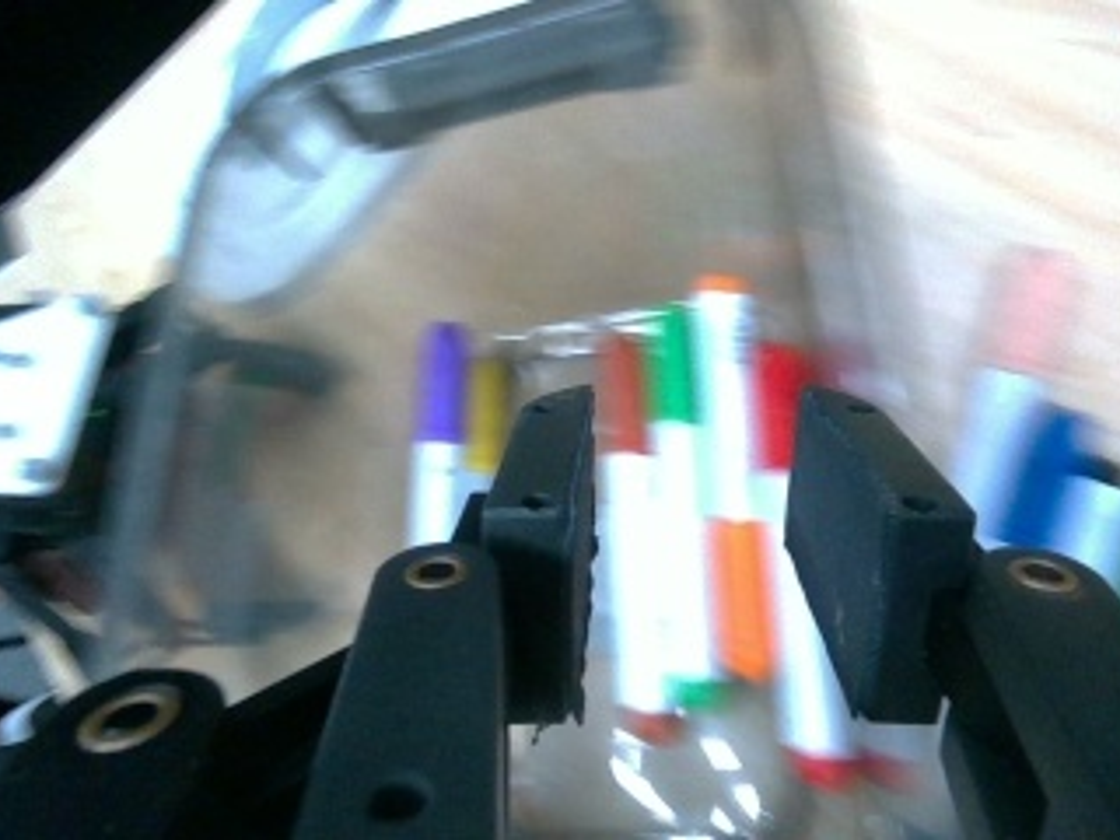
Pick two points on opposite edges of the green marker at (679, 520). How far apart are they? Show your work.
Physical size: about 13.0 cm
Edges: (659, 317), (699, 707)
Size in the image = sqrt((699 - 659)^2 + (707 - 317)^2) = 392 px
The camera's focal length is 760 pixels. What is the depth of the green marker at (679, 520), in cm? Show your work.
Distance = focal length * physical size / size in the image = 760 * 13.0 / 392 = 25.2 cm
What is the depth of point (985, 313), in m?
0.256
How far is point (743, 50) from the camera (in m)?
0.322
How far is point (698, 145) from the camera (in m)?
0.313
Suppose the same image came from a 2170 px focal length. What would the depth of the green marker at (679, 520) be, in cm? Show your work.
Distance = focal length * physical size / size in the image = 2170 * 13.0 / 392 = 72.0 cm
